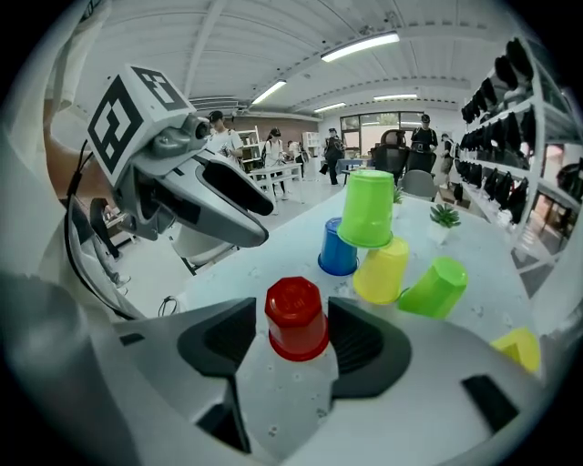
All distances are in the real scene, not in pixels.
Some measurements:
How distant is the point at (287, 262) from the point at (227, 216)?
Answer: Around 17.6 cm.
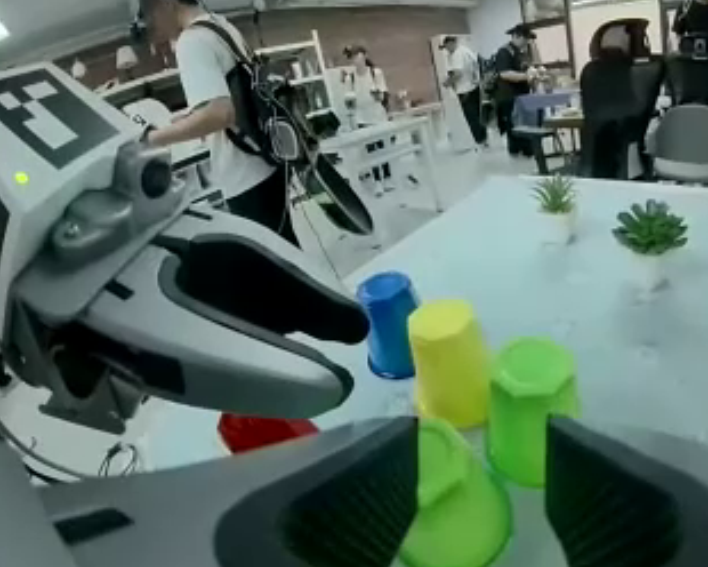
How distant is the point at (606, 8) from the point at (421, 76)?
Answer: Around 313.2 cm.
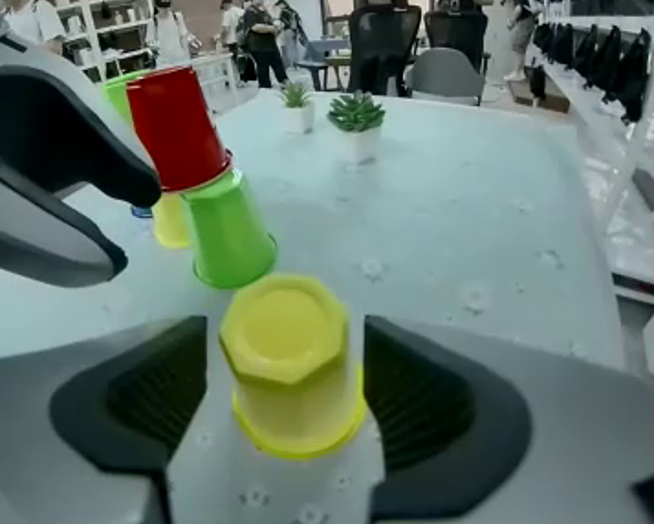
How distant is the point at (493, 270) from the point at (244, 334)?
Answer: Around 19.6 cm.
